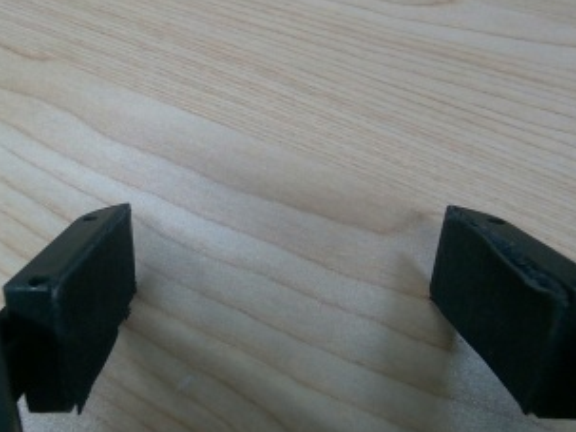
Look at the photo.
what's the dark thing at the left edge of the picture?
a black gripper finger

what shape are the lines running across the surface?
long, gently curving streaks

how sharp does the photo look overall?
it's a bit soft and grainy, with fairly dim, even light.

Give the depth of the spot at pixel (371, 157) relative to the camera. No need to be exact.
approx. 13 cm

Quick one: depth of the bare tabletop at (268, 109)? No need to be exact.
approx. 13 cm

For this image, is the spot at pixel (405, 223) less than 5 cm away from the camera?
no

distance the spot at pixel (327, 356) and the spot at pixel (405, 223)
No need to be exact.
approx. 4 cm

